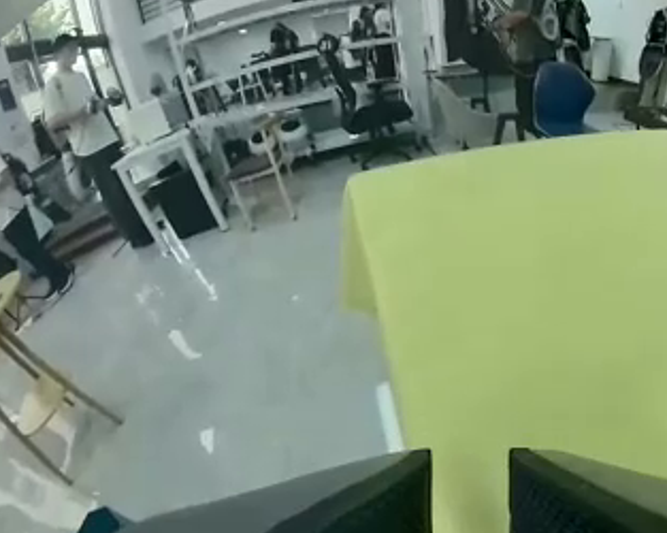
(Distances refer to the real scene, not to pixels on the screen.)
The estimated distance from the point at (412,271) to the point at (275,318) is 172 centimeters.
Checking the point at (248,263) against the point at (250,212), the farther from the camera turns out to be the point at (250,212).
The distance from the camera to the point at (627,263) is 29 centimeters.
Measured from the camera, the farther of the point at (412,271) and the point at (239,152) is the point at (239,152).
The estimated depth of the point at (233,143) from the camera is 413 centimeters.
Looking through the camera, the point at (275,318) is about 203 centimeters away.
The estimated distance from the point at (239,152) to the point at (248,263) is 202 centimeters.
